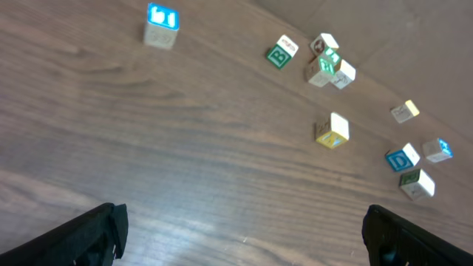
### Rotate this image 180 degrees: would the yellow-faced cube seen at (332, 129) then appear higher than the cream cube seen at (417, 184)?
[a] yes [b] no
b

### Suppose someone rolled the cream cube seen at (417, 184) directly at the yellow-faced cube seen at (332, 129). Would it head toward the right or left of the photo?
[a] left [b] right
a

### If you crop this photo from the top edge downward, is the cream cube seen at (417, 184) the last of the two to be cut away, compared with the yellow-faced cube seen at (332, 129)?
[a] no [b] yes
b

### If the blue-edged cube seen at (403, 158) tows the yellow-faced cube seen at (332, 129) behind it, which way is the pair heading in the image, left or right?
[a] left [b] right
b

